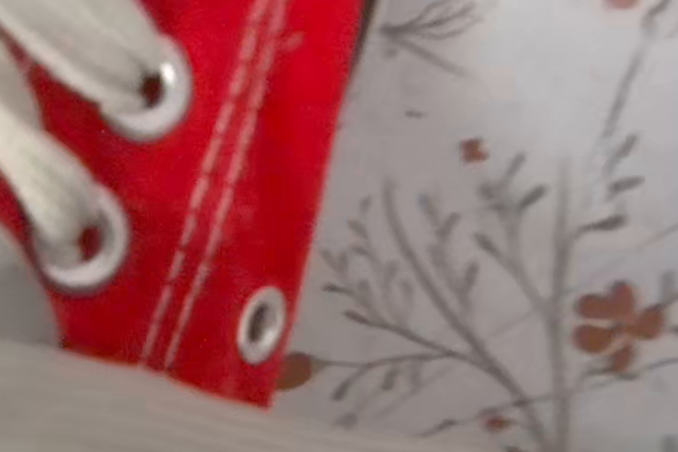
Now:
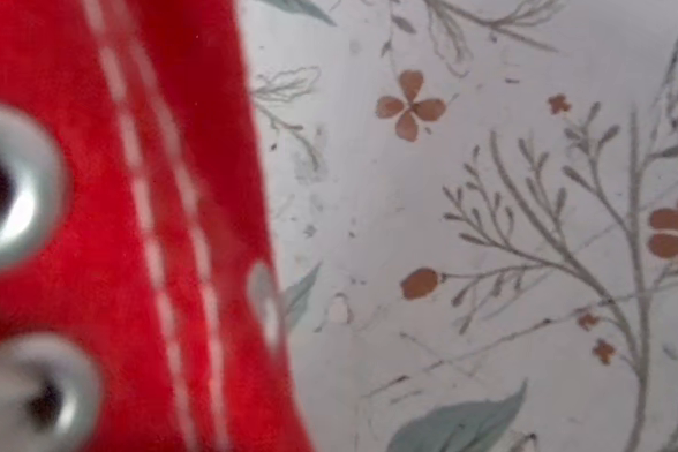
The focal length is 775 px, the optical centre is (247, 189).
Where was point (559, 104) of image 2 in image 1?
[473, 151]
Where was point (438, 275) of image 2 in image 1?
[315, 361]
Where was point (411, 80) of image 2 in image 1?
hidden
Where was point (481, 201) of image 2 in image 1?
[370, 270]
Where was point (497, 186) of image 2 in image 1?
[392, 252]
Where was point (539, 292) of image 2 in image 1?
[439, 387]
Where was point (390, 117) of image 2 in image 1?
hidden
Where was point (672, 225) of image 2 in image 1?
[601, 314]
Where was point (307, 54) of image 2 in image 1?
hidden
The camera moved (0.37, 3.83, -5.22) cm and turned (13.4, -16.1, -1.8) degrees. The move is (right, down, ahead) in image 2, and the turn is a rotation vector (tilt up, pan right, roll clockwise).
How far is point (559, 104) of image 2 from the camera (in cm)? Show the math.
In image 1: (473, 151)
Lens distortion: small
Corrected for the turn = (473, 151) rotated by (-13.4, 16.1, 1.8) degrees = (744, 355)
Shift in y = 355 - 104 = 251 px
Pixels from centre = 355 - 189 = 166 px
Depth = (focal length * move down - pixels from centre * move ahead) / shift = (775 * 3.83 - 166 * (-5.22)) / 251 = (2968.25 - (-866.52)) / 251 = 3834.77 / 251 = 15.3 cm
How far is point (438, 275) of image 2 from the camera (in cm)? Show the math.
In image 1: (315, 361)
Lens distortion: small, but non-square pixels can throw off triangulation
Depth by eye ≈ 16.2 cm
